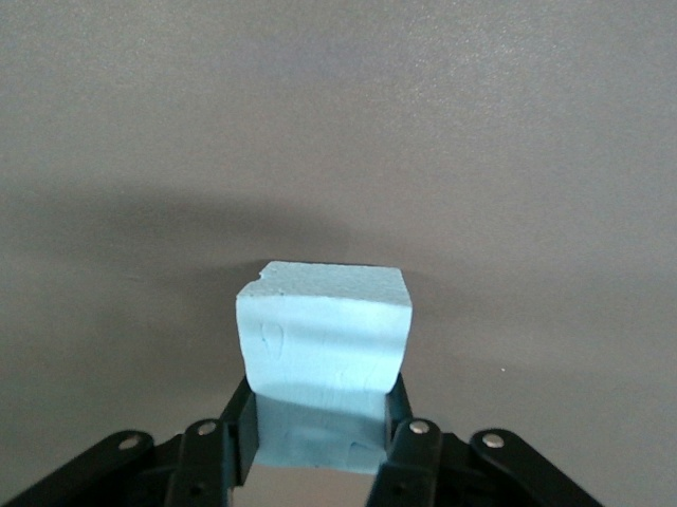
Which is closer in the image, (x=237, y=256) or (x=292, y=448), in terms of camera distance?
(x=292, y=448)

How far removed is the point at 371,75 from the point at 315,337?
0.121 meters

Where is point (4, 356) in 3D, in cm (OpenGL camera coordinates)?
(-17.8, -5.4, -21.5)

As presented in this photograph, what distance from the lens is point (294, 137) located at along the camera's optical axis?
0.190m

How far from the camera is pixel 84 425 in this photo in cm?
22.9

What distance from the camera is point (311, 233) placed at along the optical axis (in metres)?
0.203

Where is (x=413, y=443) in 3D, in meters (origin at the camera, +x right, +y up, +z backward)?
(0.019, -0.050, -0.109)

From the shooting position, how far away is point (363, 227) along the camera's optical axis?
20.3 centimetres

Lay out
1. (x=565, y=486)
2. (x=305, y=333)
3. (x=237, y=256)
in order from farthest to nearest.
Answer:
(x=237, y=256) → (x=305, y=333) → (x=565, y=486)

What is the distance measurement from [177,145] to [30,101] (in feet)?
0.216

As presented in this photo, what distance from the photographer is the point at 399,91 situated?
0.186 meters

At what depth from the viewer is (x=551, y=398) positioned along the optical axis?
0.236 metres

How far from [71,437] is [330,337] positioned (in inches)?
7.66

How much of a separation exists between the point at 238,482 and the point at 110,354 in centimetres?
12.9

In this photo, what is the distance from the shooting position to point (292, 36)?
0.178 meters

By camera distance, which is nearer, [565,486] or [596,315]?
[565,486]

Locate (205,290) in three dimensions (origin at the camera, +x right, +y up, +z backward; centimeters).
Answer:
(-6.9, -1.8, -20.9)

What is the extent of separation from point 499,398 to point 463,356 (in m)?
0.037

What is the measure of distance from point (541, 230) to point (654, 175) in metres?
0.061

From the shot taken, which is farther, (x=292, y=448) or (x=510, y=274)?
(x=510, y=274)

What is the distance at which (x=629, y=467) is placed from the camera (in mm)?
253

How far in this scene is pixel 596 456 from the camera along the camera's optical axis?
0.250 metres

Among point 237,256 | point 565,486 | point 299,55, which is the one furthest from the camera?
point 237,256
